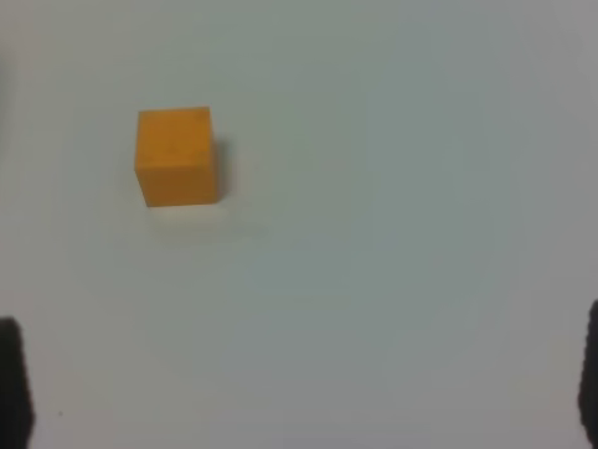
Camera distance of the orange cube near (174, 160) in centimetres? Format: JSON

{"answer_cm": 37.6}

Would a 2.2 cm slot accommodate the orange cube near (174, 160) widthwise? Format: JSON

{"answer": false}

